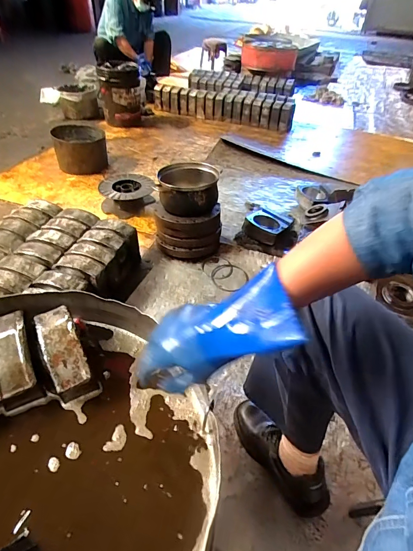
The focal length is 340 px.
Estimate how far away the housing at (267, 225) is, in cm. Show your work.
Endpoints: (245, 217), (283, 232)
Physical span ≈ 17.8 cm
Span in pixels = sqrt((283 - 245)^2 + (232 - 217)^2) = 41 px
Depth = focal length * physical span / span in pixels = 340 * 17.8 / 41 = 147.6 cm
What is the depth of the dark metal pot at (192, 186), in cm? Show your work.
Endpoints: (158, 189), (218, 189)
Physical span ≈ 23.2 cm
Span in pixels = 218 - 158 = 60 px
Depth = focal length * physical span / span in pixels = 340 * 23.2 / 60 = 131.5 cm
